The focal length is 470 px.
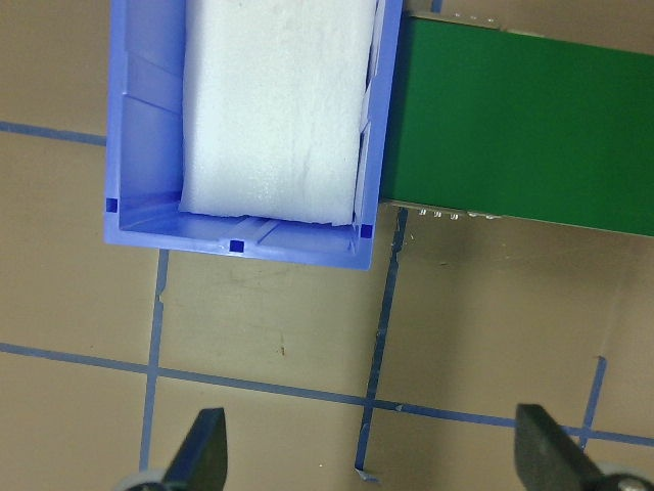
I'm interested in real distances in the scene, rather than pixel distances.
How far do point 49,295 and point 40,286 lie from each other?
0.042 feet

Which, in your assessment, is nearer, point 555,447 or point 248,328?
point 555,447

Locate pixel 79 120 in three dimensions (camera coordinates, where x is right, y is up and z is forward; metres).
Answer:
(-0.251, 0.128, 0.475)

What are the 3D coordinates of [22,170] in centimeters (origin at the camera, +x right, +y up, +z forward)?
(-31.4, 7.9, 48.4)

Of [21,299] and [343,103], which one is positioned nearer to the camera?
[343,103]

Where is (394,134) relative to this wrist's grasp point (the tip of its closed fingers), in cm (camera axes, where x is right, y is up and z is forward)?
(4.3, 15.3, 24.2)

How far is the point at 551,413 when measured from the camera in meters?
0.516

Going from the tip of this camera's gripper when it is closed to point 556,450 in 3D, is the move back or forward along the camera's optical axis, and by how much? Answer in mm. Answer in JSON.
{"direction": "back", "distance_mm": 43}

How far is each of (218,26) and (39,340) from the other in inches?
14.91

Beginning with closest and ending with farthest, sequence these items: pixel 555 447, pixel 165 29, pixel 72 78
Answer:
pixel 555 447 → pixel 165 29 → pixel 72 78

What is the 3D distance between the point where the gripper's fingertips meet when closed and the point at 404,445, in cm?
40.4

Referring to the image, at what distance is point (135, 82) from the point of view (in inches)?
13.92

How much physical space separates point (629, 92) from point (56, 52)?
20.74 inches

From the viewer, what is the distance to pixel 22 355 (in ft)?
1.693

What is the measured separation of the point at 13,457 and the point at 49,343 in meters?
0.149

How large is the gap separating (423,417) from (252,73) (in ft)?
1.298

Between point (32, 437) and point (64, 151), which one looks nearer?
point (64, 151)

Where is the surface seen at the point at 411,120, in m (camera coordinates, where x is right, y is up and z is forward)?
(0.069, 0.107, 0.400)

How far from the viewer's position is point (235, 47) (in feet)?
1.409

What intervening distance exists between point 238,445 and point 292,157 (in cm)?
32.4

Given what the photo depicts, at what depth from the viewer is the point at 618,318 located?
49.7 centimetres

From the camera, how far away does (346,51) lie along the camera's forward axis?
0.428 meters

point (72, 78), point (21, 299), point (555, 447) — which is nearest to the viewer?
point (555, 447)

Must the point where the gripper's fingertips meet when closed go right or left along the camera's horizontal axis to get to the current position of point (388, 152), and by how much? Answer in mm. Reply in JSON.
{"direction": "right", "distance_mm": 38}

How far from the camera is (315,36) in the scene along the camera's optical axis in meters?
0.427

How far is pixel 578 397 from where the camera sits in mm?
512

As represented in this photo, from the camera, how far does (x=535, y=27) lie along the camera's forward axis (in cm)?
45.2
